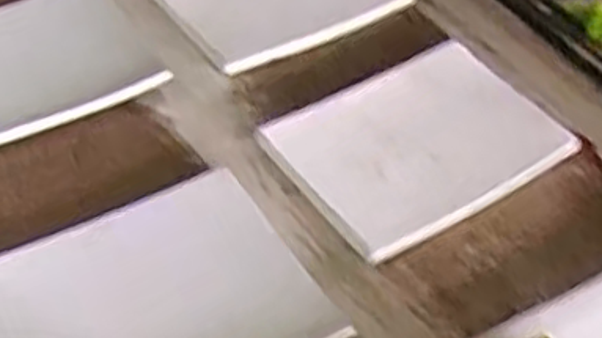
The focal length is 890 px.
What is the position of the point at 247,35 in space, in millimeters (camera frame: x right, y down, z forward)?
(-66, -165, 1091)

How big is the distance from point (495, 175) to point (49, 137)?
447mm

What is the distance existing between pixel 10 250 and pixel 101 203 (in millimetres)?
95

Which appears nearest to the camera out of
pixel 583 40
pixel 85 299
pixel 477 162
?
pixel 85 299

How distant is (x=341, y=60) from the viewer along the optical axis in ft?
3.301

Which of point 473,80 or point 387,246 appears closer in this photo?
point 387,246

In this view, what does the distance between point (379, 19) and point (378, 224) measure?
31.2 centimetres

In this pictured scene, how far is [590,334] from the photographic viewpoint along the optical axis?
765mm

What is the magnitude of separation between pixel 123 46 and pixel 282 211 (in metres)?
0.294

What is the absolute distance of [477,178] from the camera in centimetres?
87.3

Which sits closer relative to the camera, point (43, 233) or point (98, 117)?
point (43, 233)

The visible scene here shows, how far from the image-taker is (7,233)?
2.697ft

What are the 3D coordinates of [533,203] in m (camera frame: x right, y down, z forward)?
(0.220, 0.032, 0.870)

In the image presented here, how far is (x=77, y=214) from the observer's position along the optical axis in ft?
2.746

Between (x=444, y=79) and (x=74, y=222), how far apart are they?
0.399 m

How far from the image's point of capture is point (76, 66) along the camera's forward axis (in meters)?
0.986

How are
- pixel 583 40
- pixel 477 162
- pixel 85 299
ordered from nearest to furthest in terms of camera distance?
pixel 85 299 → pixel 477 162 → pixel 583 40

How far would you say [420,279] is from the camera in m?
0.823

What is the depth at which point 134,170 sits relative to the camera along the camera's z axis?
87.4 cm

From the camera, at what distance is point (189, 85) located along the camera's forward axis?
3.153 feet

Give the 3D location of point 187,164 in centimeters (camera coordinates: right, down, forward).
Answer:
(-11.2, -0.5, 88.1)

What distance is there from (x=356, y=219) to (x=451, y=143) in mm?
131

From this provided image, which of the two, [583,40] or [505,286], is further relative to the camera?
[583,40]
